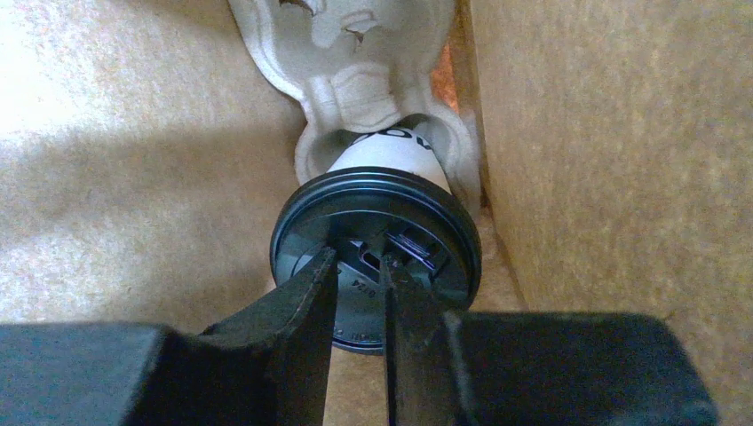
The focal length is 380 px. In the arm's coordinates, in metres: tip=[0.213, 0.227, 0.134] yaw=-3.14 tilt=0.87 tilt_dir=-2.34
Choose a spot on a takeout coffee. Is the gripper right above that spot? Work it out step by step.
Takeout coffee: pixel (382, 155)
Going straight down, the gripper lands at: (357, 256)
Gap right in the picture ≈ 0.036 m
Gap up in the picture ≈ 0.033 m
Picture right, in the arm's axes = (cos(yaw), sin(yaw)) = (cos(-3.14), sin(-3.14)) = (-1.000, -0.002)
Picture up, in the arm's axes = (-sin(yaw), cos(yaw)) = (0.002, -1.000)
Move = gap right · picture right + gap up · picture up = 0.036 · (-1.000, -0.002) + 0.033 · (0.002, -1.000) = (-0.036, -0.033) m
New position = tip + move = (0.213, 0.227) + (-0.036, -0.033) = (0.177, 0.194) m
Length of the move = √((-0.036)² + (-0.033)²) = 0.049 m
Lined up (within 0.02 m)? 0.049 ≥ 0.02, so no
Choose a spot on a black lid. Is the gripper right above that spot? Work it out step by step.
Black lid: pixel (426, 222)
Going straight down, the gripper lands at: (357, 256)
Gap right in the picture ≈ 0.022 m
Gap up in the picture ≈ 0.014 m
Picture right, in the arm's axes = (cos(yaw), sin(yaw)) = (cos(-3.14), sin(-3.14)) = (-1.000, -0.002)
Picture up, in the arm's axes = (-sin(yaw), cos(yaw)) = (0.002, -1.000)
Move = gap right · picture right + gap up · picture up = 0.022 · (-1.000, -0.002) + 0.014 · (0.002, -1.000) = (-0.022, -0.014) m
New position = tip + move = (0.213, 0.227) + (-0.022, -0.014) = (0.191, 0.213) m
Length of the move = √((-0.022)² + (-0.014)²) = 0.026 m
Lined up (within 0.02 m)? 0.026 ≥ 0.02, so no
